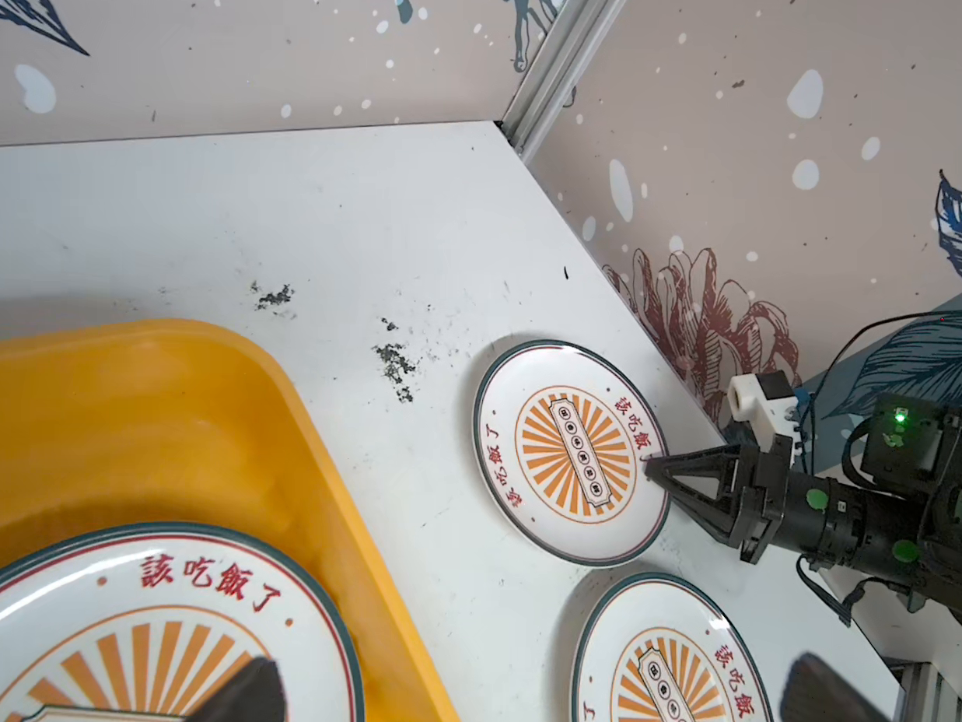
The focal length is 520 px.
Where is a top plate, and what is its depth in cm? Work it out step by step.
Position in the image: (567, 436)
Endpoints: (495, 362), (649, 544)
Size in the image = sqrt((649 - 495)^2 + (544 - 362)^2) = 238 px
True size: about 18.6 cm
Distance = focal length * true size / size in the image = 520 * 18.6 / 238 = 40.6 cm
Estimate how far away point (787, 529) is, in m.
0.386
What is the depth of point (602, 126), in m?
0.597
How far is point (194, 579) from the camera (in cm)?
24.4
